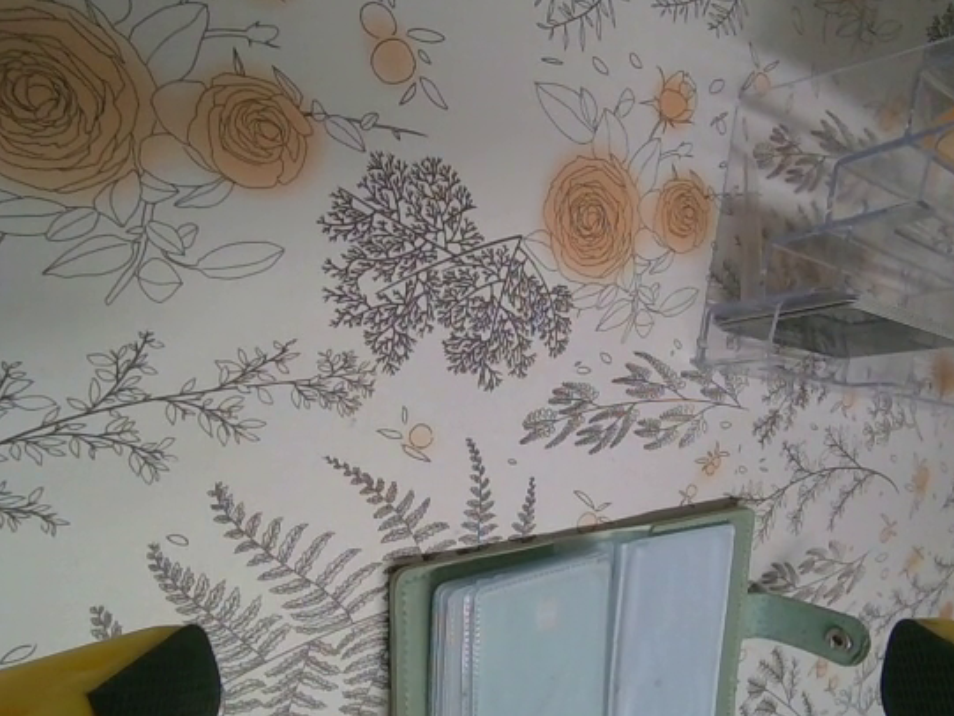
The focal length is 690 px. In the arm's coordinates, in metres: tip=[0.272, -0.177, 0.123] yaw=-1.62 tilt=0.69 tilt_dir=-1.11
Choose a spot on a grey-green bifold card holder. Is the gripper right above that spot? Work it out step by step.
Grey-green bifold card holder: at (573, 667)
Going straight down, the gripper lands at: (304, 489)
Offset right in the picture: about 0.083 m
Offset up in the picture: about -0.073 m
Picture right, in the arm's axes = (cos(yaw), sin(yaw)) = (cos(-1.62), sin(-1.62)) = (-0.049, -0.999)
Picture up, in the arm's axes = (-sin(yaw), cos(yaw)) = (0.999, -0.049)
Move = offset right * picture right + offset up * picture up = 0.083 * (-0.049, -0.999) + (-0.073) * (0.999, -0.049) = (-0.077, -0.079) m
Target = tip + move = (0.272, -0.177) + (-0.077, -0.079) = (0.195, -0.256) m
Length of the move = sqrt((-0.077)^2 + (-0.079)^2) = 0.110 m
Lined up (within 0.02 m)? 0.110 >= 0.02, so no
